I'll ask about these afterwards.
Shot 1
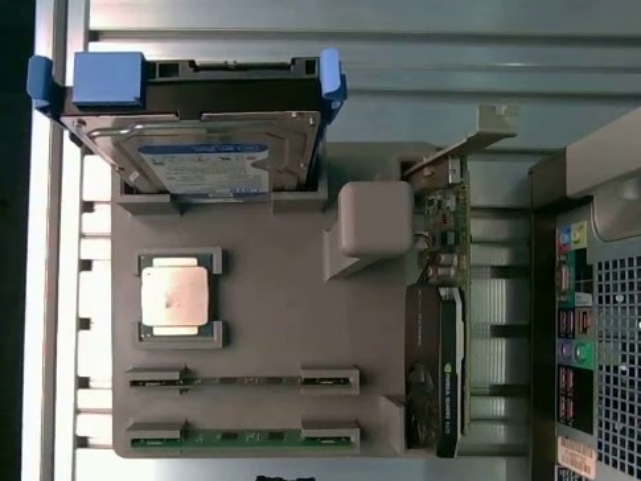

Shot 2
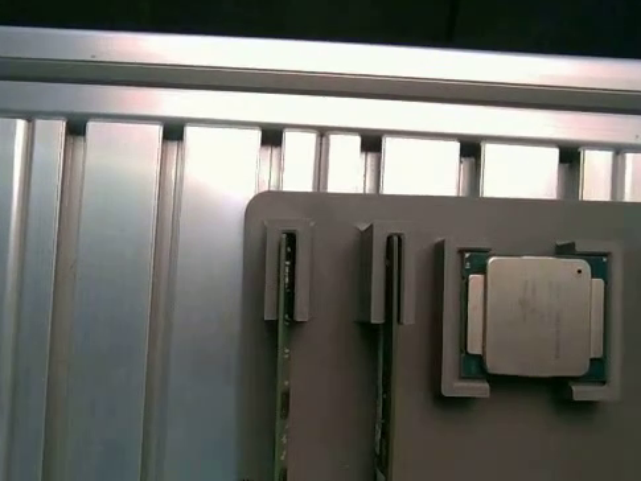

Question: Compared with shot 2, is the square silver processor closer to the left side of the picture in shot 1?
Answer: yes

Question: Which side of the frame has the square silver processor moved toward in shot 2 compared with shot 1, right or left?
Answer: right

